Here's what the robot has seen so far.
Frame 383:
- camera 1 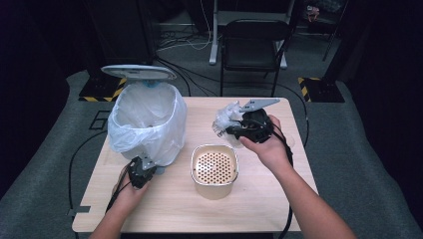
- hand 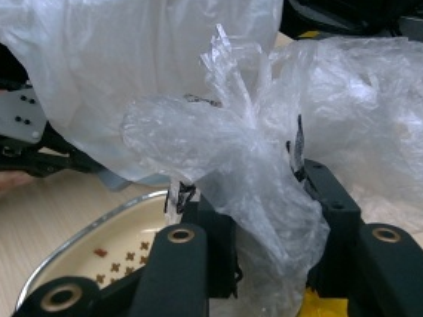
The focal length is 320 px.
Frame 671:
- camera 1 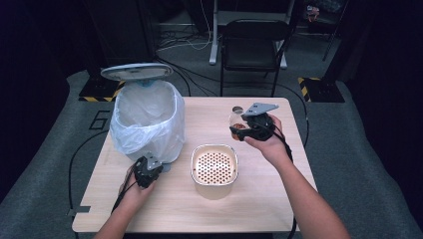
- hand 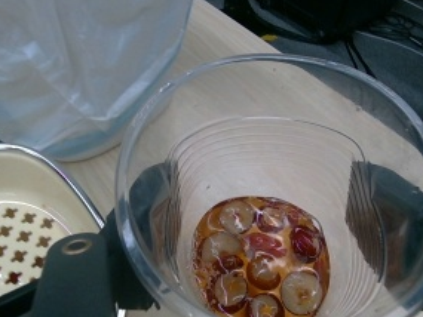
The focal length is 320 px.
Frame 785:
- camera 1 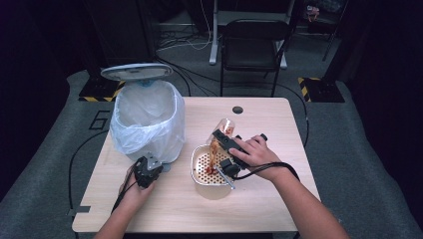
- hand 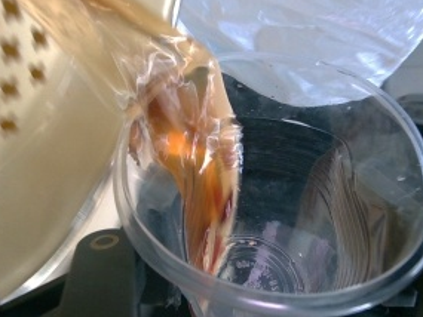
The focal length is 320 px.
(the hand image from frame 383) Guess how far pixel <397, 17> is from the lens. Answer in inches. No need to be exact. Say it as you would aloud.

sixty-three inches

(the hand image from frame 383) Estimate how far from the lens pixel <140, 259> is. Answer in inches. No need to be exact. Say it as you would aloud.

nine inches

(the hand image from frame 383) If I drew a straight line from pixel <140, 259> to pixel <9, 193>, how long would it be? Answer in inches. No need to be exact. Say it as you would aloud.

ten inches

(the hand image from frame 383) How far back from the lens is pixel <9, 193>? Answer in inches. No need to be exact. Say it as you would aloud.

sixteen inches

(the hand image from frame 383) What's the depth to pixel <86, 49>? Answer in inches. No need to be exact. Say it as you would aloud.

nine inches

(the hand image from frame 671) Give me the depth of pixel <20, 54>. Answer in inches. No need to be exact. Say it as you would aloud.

nine inches

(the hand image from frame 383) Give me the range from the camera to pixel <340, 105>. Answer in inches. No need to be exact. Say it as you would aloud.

five inches

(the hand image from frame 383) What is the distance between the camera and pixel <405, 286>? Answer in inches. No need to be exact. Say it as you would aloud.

two inches

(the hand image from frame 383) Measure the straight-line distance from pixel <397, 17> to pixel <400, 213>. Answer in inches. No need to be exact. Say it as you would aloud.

seventy-five inches

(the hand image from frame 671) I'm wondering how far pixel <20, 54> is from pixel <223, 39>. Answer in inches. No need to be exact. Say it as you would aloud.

thirteen inches

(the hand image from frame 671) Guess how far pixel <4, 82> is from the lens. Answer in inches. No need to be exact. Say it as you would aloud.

nine inches

